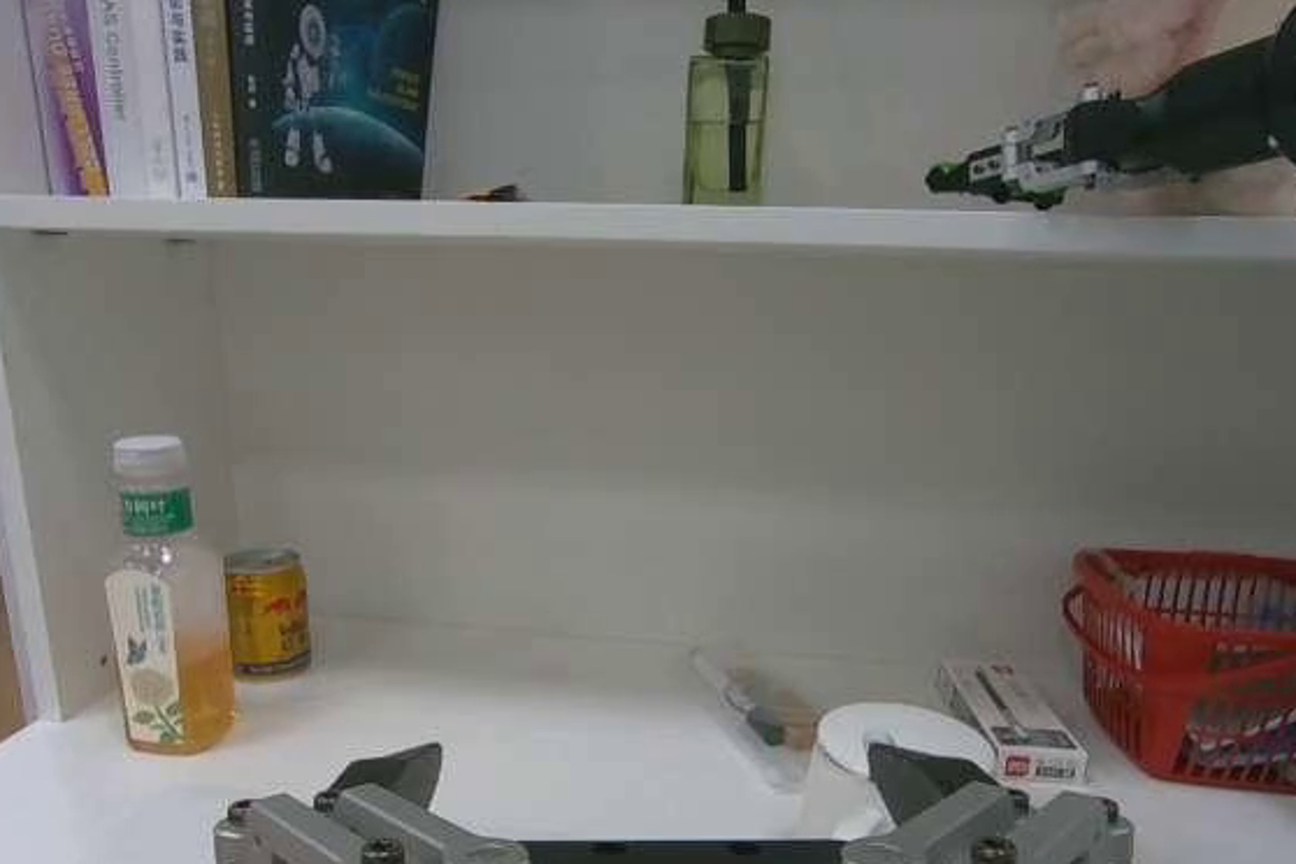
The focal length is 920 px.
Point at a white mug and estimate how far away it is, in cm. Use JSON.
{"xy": [841, 804], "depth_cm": 42.9}
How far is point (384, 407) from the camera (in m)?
0.782
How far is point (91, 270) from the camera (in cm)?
63.0
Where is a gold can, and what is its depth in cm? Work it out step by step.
Pixel: (263, 584)
Opposite edges: (263, 548), (273, 673)
Size in the image = √((273 - 263)² + (673 - 548)²) = 125 px
Actual size ≈ 9.7 cm
Distance from the camera = focal length · actual size / size in the image = 920 · 9.7 / 125 = 71.4 cm
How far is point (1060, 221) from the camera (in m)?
0.450
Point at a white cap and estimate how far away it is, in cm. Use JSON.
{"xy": [149, 456], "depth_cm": 55.5}
